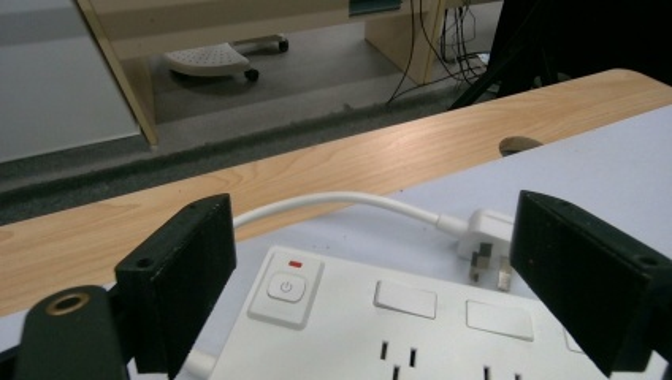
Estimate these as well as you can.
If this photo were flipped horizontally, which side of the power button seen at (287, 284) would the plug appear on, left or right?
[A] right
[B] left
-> [B] left
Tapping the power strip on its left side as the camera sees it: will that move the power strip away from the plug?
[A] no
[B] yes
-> [A] no
